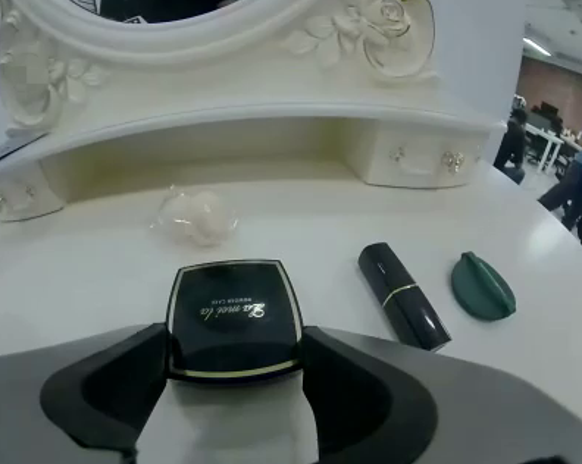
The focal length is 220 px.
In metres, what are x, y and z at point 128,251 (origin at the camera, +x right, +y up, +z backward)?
(-0.136, -0.019, -0.156)

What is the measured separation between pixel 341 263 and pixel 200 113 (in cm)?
16.8

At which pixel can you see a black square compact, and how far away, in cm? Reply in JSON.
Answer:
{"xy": [235, 317], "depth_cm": 10.6}

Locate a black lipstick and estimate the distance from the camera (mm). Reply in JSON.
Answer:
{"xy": [403, 294], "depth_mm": 124}

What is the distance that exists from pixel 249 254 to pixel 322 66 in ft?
0.834

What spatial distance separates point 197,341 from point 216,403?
0.107ft

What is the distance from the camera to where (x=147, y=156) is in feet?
0.873

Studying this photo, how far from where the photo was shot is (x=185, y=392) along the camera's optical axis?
0.090m

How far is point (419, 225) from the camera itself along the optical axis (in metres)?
0.201

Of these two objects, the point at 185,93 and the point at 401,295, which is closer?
the point at 401,295

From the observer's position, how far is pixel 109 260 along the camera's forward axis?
0.146m

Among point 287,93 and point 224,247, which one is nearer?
point 224,247

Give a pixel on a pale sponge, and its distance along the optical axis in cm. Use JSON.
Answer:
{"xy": [191, 215], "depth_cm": 15.2}

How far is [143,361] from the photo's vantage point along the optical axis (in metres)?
0.062

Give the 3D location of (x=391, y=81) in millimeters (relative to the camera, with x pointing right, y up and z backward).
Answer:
(148, 203, -268)

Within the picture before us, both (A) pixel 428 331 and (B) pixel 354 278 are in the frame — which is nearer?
(A) pixel 428 331

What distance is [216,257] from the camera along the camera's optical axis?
16.1 cm

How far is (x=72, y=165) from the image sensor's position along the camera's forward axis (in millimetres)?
200

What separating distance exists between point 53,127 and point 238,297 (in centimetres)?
38.2

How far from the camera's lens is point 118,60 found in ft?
0.578
